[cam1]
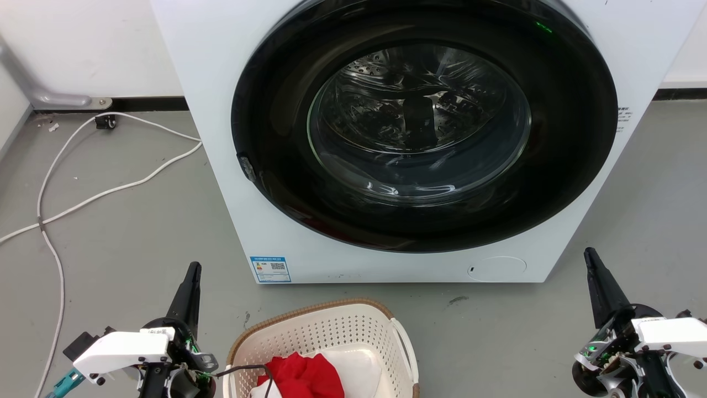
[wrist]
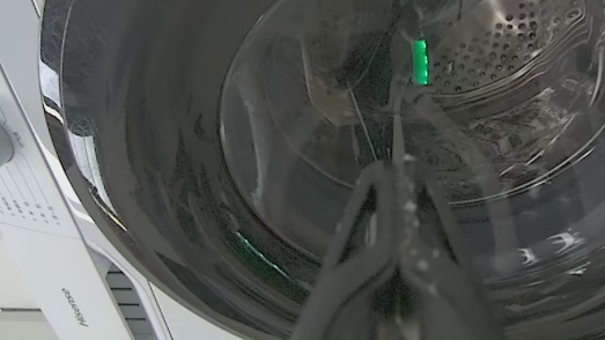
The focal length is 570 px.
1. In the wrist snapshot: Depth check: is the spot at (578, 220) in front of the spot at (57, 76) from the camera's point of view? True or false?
False.
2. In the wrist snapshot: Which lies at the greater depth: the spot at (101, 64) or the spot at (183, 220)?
The spot at (183, 220).
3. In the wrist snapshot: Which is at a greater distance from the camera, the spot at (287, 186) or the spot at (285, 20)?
The spot at (287, 186).
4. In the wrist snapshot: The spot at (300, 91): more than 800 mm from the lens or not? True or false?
False.
